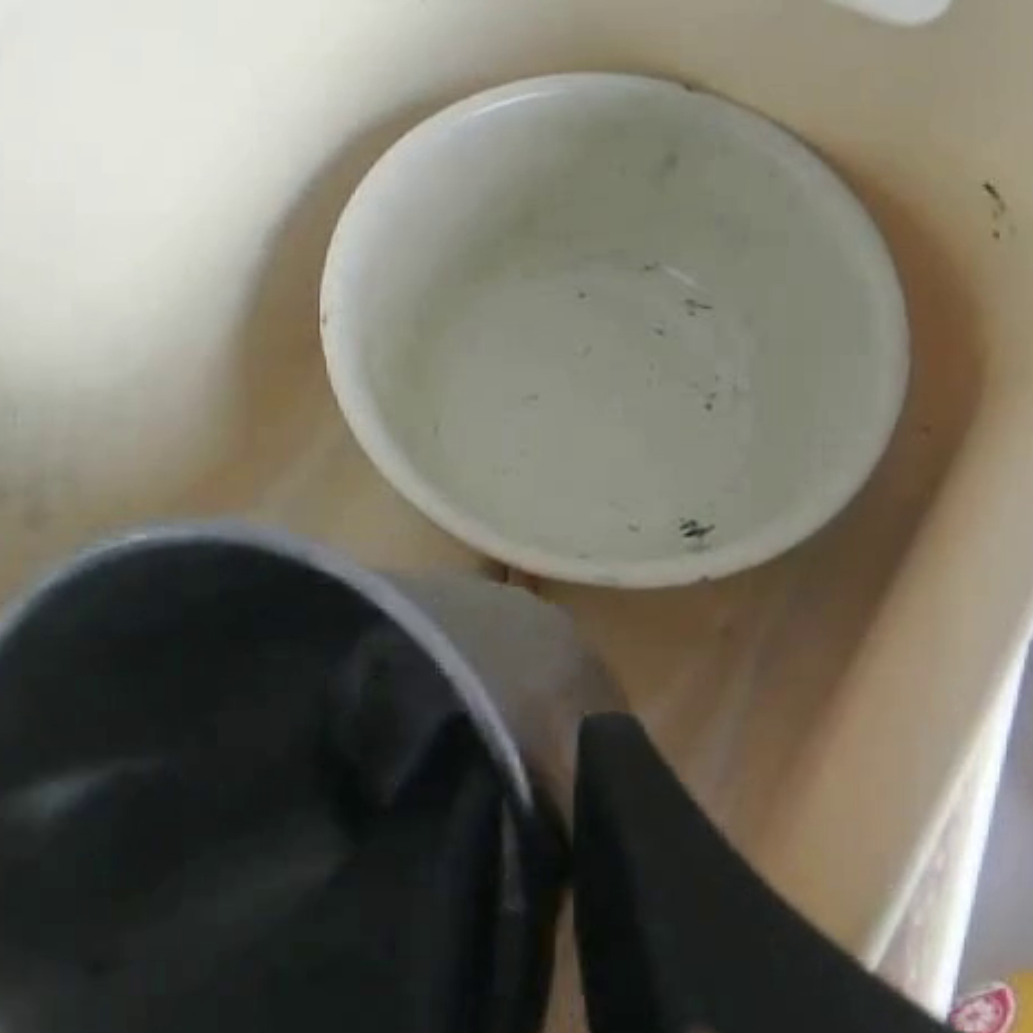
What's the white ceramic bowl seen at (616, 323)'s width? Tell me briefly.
I'd estimate 12.5 cm.

